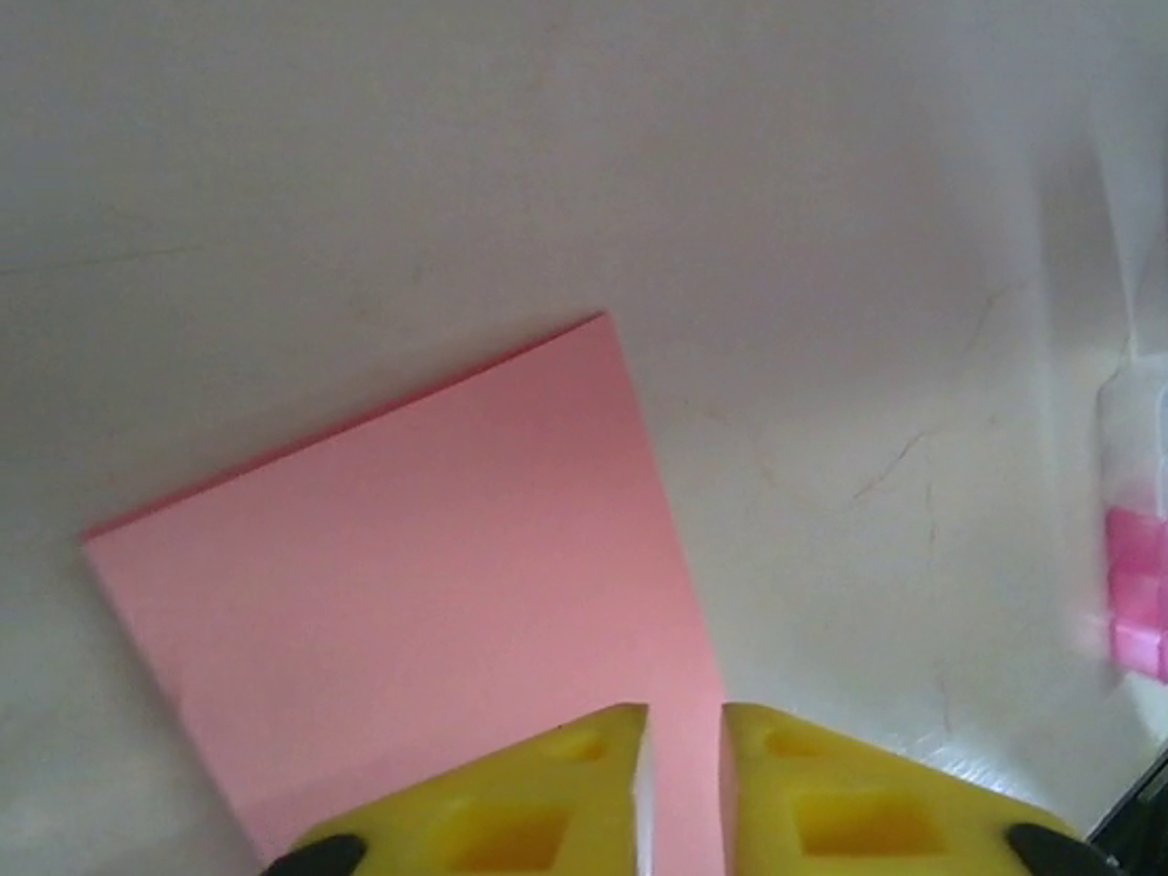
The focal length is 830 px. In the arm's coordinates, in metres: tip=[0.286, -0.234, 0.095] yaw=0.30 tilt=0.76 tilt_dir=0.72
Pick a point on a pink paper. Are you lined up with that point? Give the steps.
Pink paper: at (449, 577)
Spot straight below the gripper: (410, 578)
Offset right in the image ≈ 0.008 m
Offset up in the image ≈ -0.001 m
Image right, in the arm's axes = (cos(yaw), sin(yaw)) = (cos(0.30), sin(0.30)) = (0.955, 0.296)
Image up, in the arm's axes = (-sin(yaw), cos(yaw)) = (-0.296, 0.955)
Move = offset right × image right + offset up × image up = 0.008 × (0.955, 0.296) + (-0.001) × (-0.296, 0.955) = (0.008, 0.001) m
Goal = tip + move = (0.286, -0.234) + (0.008, 0.001) = (0.294, -0.233) m
Distance to move = √(0.008² + 0.001²) = 0.008 m
Lined up (within 0.02 m)? 0.008 < 0.02, so yes
